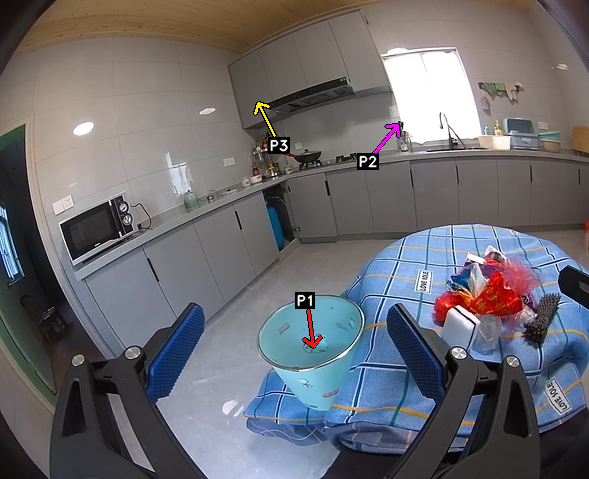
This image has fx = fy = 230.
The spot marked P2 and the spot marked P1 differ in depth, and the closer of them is the spot marked P1.
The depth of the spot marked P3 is 8 ft.
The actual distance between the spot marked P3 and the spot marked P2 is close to 5 ft.
